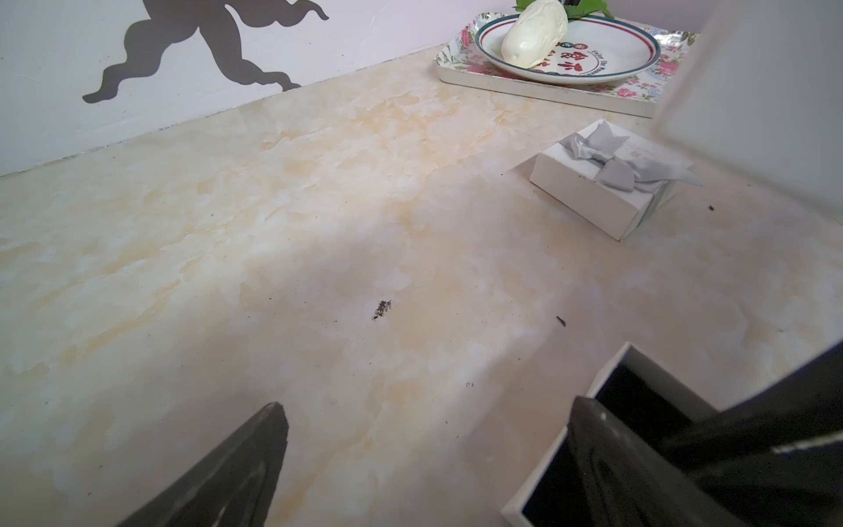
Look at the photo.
Still short of the floral tray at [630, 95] after the jaws advance 20 cm straight ahead?
Answer: yes
Still short of the grey bow after the jaws advance 20 cm straight ahead?
Answer: no
Still short of the white radish after the jaws advance 54 cm straight ahead?
Answer: no
Still short of the box at [616, 209] after the jaws advance 5 cm straight ahead?
Answer: yes
Still short of the plate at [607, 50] after the jaws advance 80 cm straight ahead?
Answer: no
